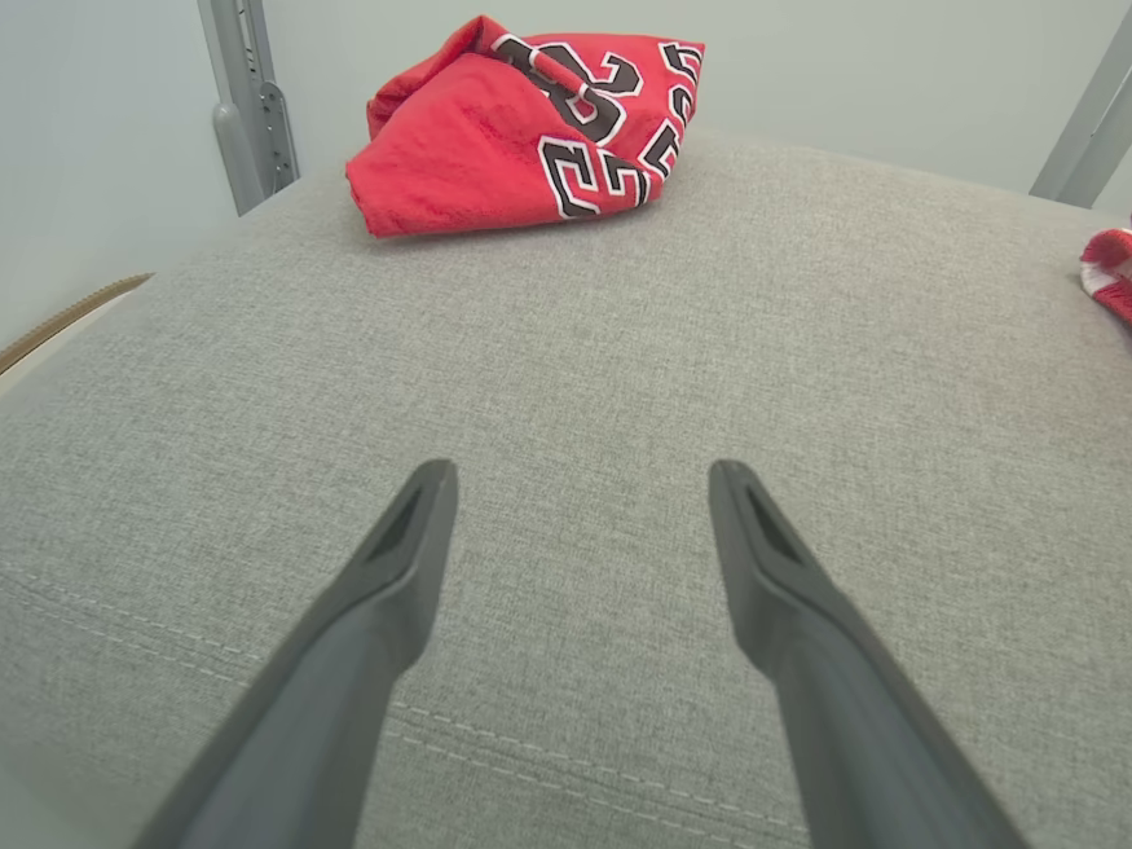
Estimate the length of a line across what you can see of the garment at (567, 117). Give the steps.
True size ≈ 16.9 cm
Edges: (370, 131), (695, 109)
Apparent size = √((695 − 370)² + (131 − 109)²) = 326 px
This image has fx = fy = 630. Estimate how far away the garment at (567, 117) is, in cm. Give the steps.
Distance = focal length × true size / apparent size = 630 × 16.9 / 326 = 32.7 cm
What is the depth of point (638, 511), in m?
0.207
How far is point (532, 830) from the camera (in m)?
0.175
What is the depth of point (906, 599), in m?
0.192
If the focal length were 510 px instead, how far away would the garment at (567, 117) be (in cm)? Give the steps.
Distance = focal length × true size / apparent size = 510 × 16.9 / 326 = 26.4 cm
